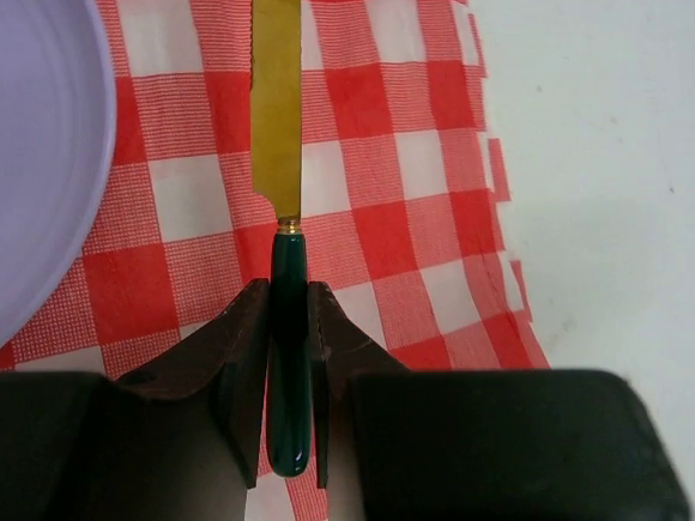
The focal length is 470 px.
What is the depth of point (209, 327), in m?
0.103
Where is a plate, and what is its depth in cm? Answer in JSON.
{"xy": [22, 104], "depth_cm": 15.9}
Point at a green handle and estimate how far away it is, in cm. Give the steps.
Pixel: (289, 389)
Opposite edges: (289, 234), (289, 476)
Apparent size = 476 − 234 = 242 px
Physical size ≈ 7.7 cm
Distance = focal length × physical size ÷ apparent size = 470 × 7.7 ÷ 242 = 15.0 cm
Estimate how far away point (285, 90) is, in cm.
14.1
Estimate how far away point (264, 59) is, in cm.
13.9
